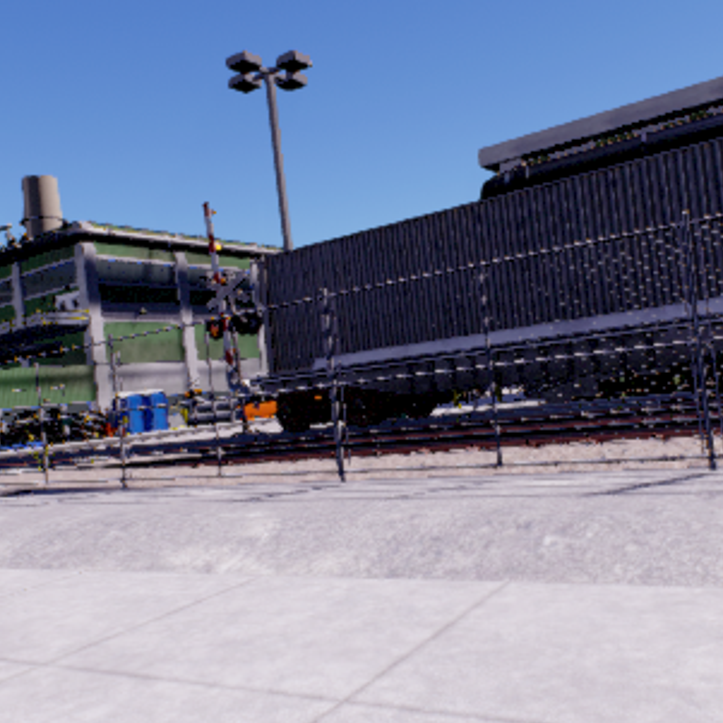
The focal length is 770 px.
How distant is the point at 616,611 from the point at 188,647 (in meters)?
1.58

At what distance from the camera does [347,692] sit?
2.26 meters

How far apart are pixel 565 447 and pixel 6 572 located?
5553 mm

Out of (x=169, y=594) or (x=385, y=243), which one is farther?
(x=385, y=243)

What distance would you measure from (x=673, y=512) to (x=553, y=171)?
2688 centimetres

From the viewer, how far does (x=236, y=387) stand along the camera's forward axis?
24226mm

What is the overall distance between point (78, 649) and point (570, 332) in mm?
10731

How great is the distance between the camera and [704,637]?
2295 millimetres

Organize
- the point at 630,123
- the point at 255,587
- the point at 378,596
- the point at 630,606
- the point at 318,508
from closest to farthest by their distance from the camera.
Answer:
the point at 630,606 < the point at 378,596 < the point at 255,587 < the point at 318,508 < the point at 630,123

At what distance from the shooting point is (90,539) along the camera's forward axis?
7843 millimetres

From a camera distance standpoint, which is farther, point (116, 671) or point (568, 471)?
point (568, 471)

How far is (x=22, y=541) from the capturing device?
851cm

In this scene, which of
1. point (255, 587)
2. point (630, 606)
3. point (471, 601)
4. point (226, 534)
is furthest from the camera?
point (226, 534)

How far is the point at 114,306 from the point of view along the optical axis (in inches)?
2221

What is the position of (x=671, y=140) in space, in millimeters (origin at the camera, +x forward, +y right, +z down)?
(27108, 11260, -7976)

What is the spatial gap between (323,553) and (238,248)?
60378 mm

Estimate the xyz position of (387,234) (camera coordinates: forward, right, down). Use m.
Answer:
(15.09, 0.57, -2.49)

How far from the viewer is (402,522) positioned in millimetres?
5947

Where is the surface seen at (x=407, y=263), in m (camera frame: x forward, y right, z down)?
(14.85, 0.93, -1.90)

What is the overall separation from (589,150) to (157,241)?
122ft

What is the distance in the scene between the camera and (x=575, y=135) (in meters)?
29.9

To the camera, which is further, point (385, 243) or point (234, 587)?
point (385, 243)

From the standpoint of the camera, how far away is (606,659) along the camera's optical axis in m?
2.23
